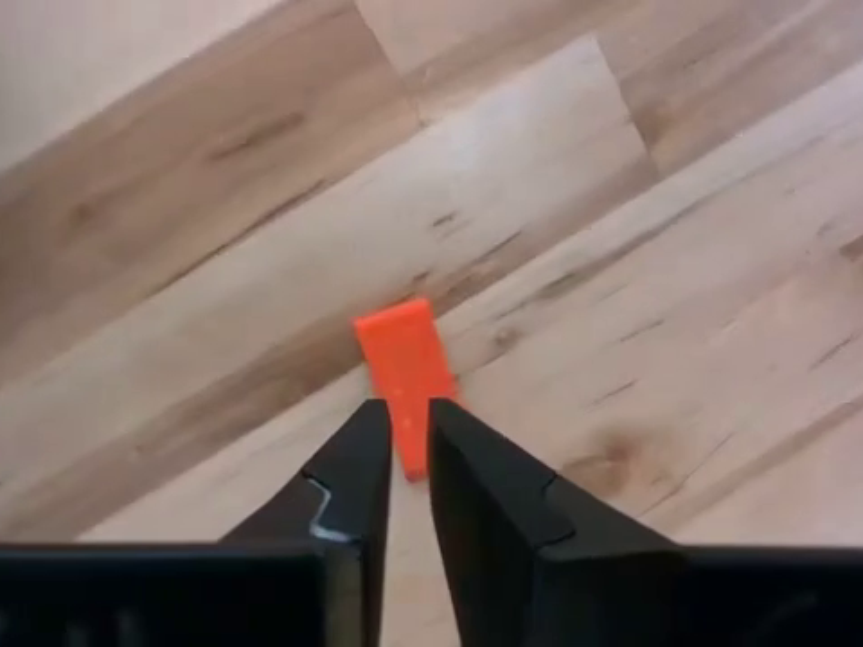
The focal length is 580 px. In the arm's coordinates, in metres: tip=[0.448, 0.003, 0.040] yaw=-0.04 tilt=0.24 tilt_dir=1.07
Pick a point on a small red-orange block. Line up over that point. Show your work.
Small red-orange block: pixel (403, 367)
Where the gripper would land: (383, 374)
Gap right in the picture ≈ 0.005 m
Gap up in the picture ≈ 0.002 m
Picture right, in the arm's axes = (cos(yaw), sin(yaw)) = (cos(-0.04), sin(-0.04)) = (0.999, -0.040)
Picture up, in the arm's axes = (-sin(yaw), cos(yaw)) = (0.040, 0.999)
Move = gap right · picture right + gap up · picture up = 0.005 · (0.999, -0.040) + 0.002 · (0.040, 0.999) = (0.005, 0.002) m
Target = tip + move = (0.448, 0.003) + (0.005, 0.002) = (0.453, 0.005) m
Length of the move = √(0.005² + 0.002²) = 0.005 m
Lined up before the move (within 0.02 m)? 0.005 < 0.02, so yes
